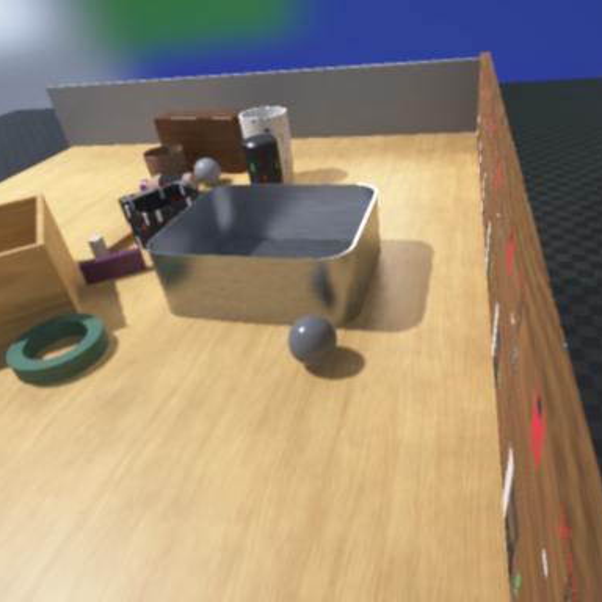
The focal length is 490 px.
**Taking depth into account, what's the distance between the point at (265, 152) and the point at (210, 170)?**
about 8.2 inches

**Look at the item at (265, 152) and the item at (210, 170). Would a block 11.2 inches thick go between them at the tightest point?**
no

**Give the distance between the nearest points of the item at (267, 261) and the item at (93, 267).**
about 3.5 inches

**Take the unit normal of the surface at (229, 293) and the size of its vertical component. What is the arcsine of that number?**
about 0 degrees

